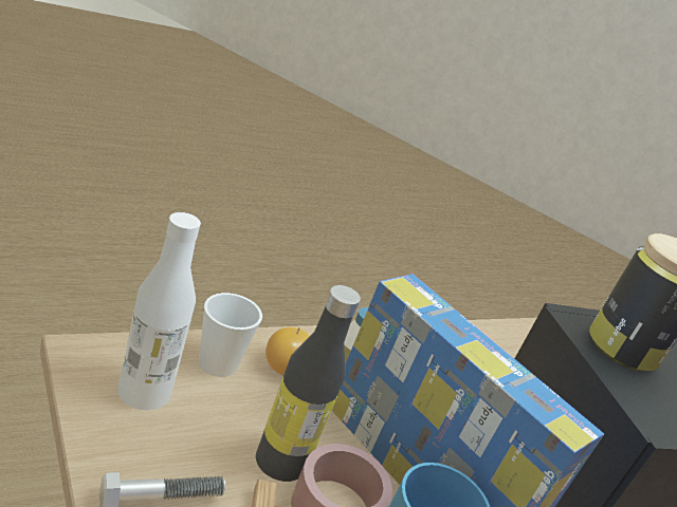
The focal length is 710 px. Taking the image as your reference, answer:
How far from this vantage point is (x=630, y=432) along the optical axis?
2.341 feet

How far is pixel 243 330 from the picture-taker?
83.2 cm

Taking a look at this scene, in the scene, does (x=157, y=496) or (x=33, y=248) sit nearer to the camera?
(x=157, y=496)

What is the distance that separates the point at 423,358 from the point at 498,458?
0.128m

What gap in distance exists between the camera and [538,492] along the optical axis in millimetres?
677

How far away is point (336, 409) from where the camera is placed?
878mm

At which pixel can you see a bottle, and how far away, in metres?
[308,391], 0.705 metres

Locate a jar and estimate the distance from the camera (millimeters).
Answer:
(653, 302), 760 millimeters

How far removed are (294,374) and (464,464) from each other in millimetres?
204

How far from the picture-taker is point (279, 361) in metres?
0.885

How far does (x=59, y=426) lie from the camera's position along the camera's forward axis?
0.741 meters

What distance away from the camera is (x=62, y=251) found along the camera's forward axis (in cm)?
240.8

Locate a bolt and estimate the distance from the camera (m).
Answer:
[157,488], 0.682 m

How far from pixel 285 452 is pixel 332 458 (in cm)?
5.6

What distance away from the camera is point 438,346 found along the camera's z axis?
74.6 cm

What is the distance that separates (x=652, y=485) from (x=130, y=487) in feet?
1.703

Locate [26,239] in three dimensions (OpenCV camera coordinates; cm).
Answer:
(-104.6, -4.7, 240.6)

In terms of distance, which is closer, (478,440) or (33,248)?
(478,440)

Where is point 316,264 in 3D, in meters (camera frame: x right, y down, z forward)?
(-0.087, 0.045, 2.856)

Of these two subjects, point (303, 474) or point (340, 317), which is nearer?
point (340, 317)
